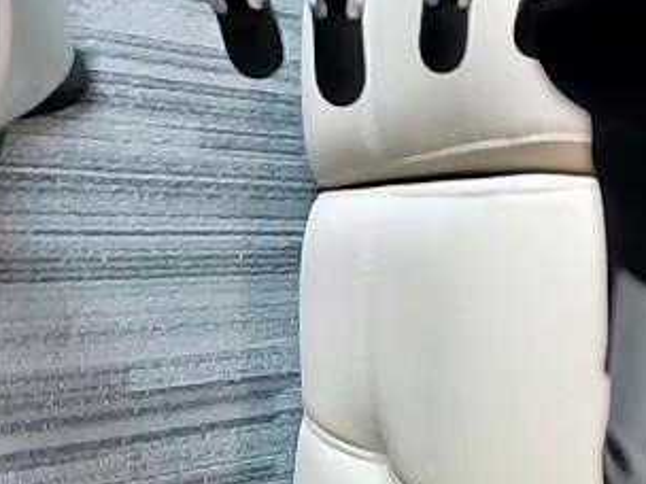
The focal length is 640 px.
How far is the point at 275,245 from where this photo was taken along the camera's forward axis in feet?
2.18

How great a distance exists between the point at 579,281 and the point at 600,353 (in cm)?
3.8

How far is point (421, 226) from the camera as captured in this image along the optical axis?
0.39 metres

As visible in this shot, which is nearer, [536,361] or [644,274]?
[644,274]

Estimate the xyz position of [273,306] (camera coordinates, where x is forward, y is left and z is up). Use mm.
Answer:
(663, 47, -63)

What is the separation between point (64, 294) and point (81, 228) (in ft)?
0.19

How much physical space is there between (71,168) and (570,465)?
46.9 cm

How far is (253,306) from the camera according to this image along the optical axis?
0.66m

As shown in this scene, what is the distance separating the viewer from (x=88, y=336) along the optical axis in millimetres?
601

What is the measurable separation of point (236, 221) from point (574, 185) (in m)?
0.39

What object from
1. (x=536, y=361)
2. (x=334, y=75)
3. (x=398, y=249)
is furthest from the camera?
(x=398, y=249)

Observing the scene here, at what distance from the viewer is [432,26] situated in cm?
16.9

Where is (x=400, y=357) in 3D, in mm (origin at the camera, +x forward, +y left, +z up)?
(403, -49, -71)

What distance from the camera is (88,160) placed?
59.7cm

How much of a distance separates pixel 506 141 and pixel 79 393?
440mm

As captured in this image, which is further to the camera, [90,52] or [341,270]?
[90,52]

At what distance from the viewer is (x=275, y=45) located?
162 millimetres

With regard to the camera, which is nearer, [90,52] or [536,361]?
[536,361]

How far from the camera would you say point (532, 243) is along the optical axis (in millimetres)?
332

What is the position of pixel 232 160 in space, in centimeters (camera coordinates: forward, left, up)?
(64.4, 8.6, 8.1)

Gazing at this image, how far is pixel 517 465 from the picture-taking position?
0.34 m

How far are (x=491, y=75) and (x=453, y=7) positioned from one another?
19.3 cm

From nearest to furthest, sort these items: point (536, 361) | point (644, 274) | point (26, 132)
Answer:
1. point (644, 274)
2. point (536, 361)
3. point (26, 132)
